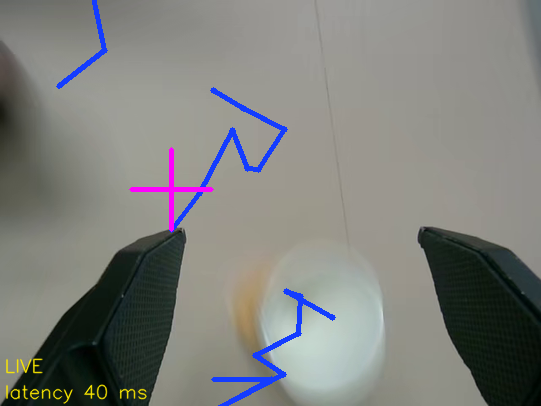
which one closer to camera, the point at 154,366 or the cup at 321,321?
The point at 154,366
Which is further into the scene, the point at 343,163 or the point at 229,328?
The point at 343,163
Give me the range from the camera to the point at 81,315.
0.061 meters
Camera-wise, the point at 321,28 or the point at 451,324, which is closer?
The point at 451,324
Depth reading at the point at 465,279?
0.079 meters
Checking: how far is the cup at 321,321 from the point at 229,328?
0.076 meters
